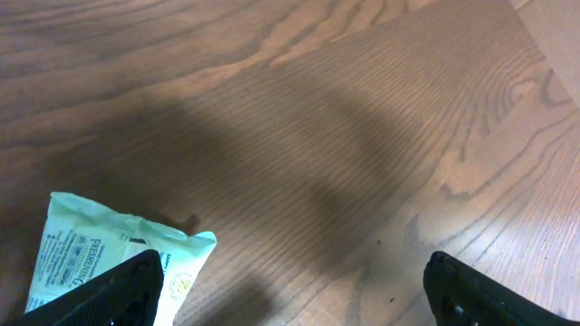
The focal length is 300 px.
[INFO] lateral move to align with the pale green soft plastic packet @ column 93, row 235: 89 millimetres left
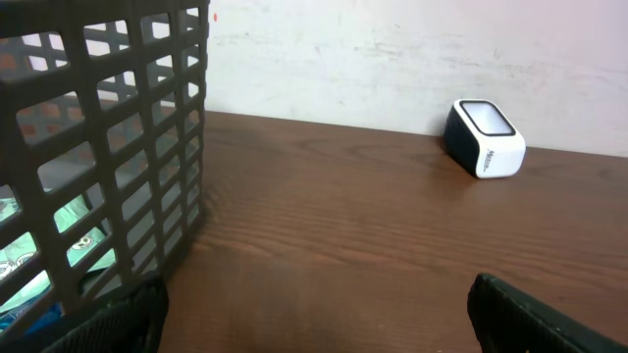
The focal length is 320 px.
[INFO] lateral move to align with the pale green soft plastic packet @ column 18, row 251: 213 millimetres left
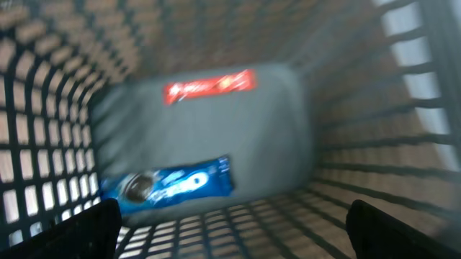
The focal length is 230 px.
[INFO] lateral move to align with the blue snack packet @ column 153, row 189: 123 millimetres left
